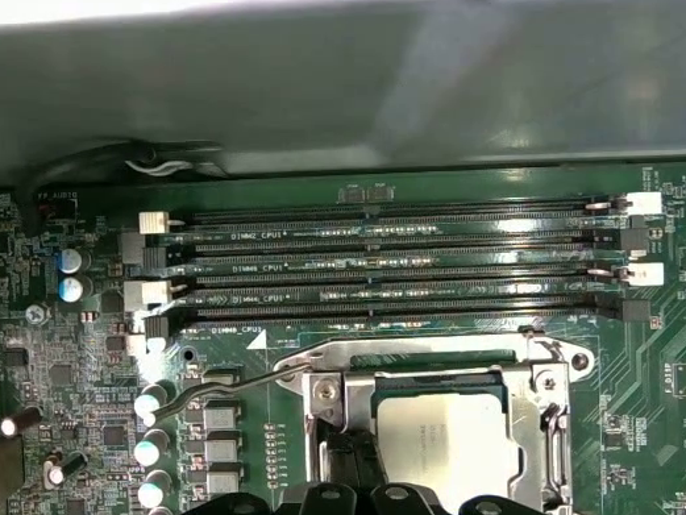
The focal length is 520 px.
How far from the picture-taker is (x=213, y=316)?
167 millimetres

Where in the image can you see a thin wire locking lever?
[227, 382]

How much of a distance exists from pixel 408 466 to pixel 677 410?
3.53 inches

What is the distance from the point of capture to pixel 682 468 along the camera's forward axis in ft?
0.579

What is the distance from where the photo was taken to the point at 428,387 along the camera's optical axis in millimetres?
165

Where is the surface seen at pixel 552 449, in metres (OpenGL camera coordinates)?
(0.065, -0.060, -0.168)

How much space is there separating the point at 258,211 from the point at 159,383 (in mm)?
65

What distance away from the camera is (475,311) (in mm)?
169

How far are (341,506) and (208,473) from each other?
79 millimetres

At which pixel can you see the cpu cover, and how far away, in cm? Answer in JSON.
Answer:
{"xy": [537, 410], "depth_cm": 16.7}

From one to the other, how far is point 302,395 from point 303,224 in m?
0.055

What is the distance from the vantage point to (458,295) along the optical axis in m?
0.169

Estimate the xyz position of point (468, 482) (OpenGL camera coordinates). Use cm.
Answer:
(3.9, -7.0, -16.6)

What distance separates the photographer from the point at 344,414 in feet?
0.541

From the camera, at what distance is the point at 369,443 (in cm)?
15.2

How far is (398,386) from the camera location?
0.542ft
